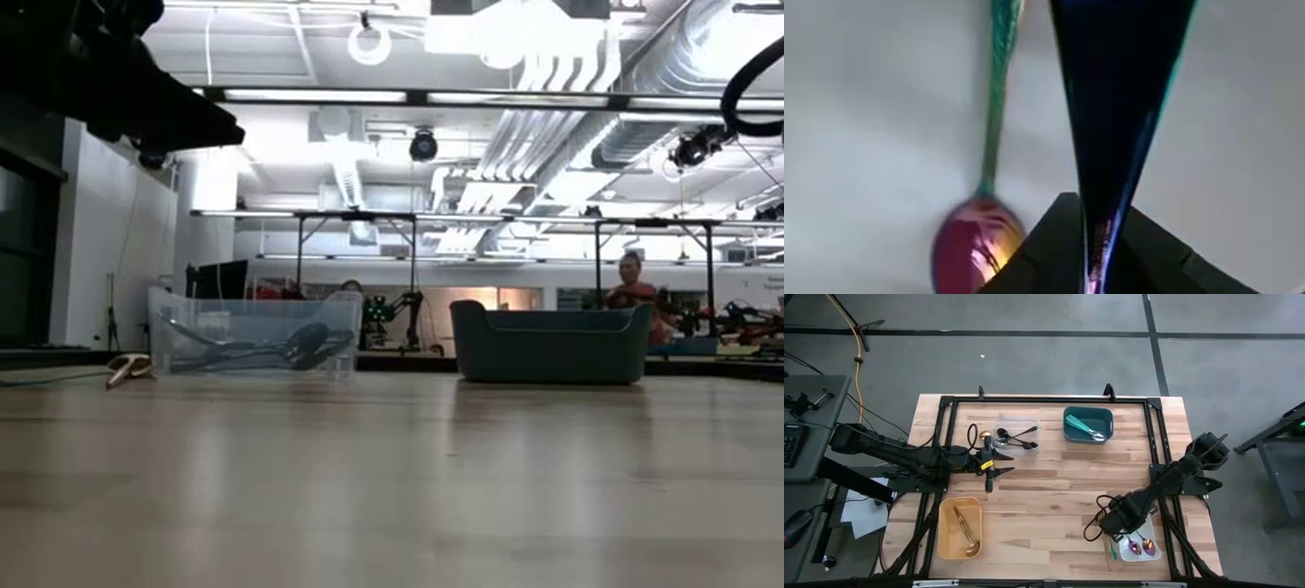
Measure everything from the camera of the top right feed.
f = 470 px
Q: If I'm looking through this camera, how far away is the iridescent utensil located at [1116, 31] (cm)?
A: approx. 6.0 centimeters
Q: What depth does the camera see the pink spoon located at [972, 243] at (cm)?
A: approx. 17.3 centimeters
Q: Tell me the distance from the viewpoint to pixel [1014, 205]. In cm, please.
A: approx. 17.2 centimeters
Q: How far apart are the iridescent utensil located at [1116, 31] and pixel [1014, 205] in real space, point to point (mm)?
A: approx. 119 millimeters
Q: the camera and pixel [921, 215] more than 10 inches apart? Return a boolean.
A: false
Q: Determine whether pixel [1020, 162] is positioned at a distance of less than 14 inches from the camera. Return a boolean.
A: true
